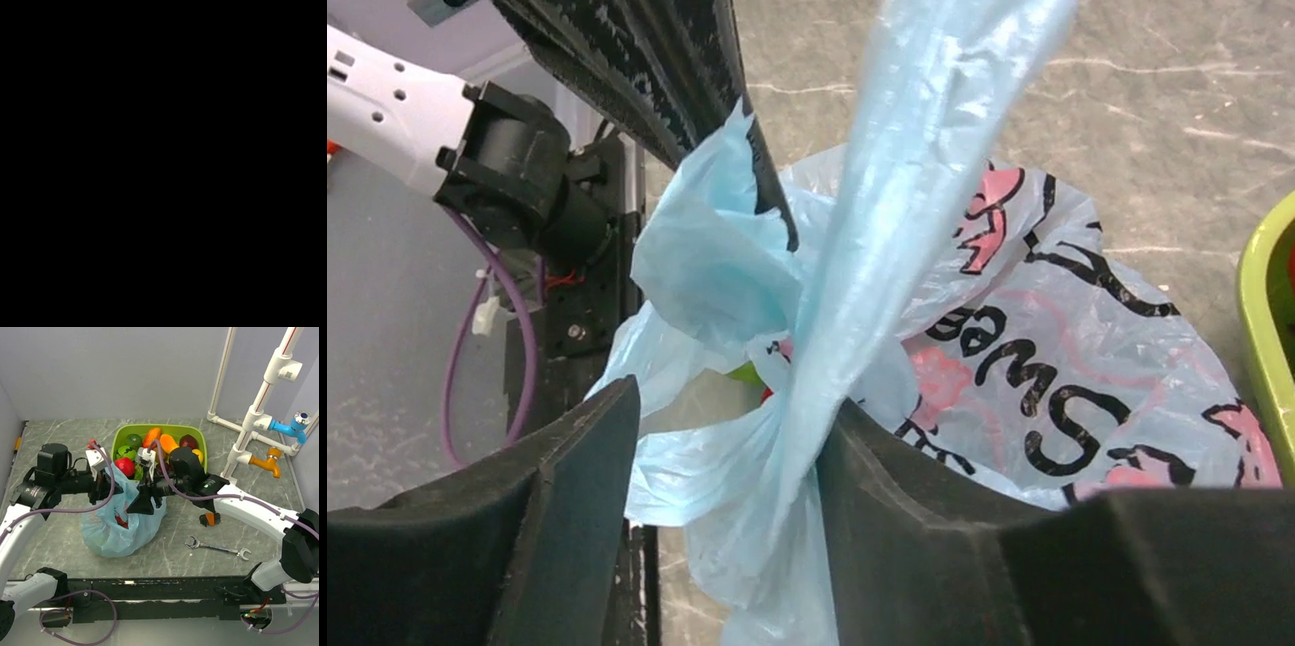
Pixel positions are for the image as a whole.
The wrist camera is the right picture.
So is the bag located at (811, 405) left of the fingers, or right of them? right
